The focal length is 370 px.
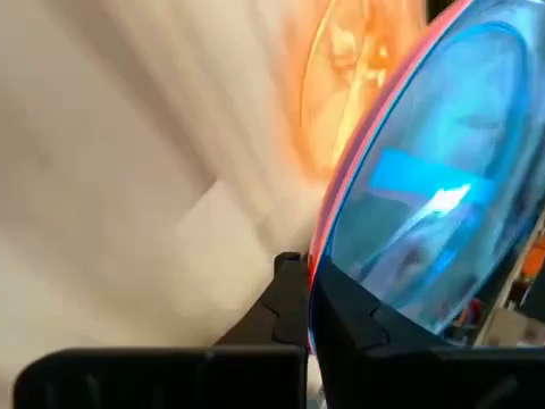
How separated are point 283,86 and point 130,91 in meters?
0.10

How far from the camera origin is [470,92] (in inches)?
5.20

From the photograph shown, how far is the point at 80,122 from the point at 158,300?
10.4 cm

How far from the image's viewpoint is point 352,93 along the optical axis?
279mm

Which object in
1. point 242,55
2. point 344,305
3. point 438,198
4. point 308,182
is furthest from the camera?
point 308,182

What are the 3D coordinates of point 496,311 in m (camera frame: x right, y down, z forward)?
(1.305, 0.624, 2.099)

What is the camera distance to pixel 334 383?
0.258 feet

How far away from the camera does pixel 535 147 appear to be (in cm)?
16.9

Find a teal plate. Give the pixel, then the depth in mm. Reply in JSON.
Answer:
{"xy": [451, 194], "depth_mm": 149}

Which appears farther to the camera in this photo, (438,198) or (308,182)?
(308,182)

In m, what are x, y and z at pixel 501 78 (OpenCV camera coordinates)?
(0.088, -0.048, 0.138)

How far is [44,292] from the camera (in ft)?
0.53

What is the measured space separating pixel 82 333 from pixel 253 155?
0.433ft

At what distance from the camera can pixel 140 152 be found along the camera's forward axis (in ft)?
0.57

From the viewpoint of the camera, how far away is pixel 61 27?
0.450ft

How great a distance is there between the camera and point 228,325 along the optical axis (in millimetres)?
255

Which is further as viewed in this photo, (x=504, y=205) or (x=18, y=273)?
(x=504, y=205)

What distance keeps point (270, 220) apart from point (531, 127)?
157 millimetres
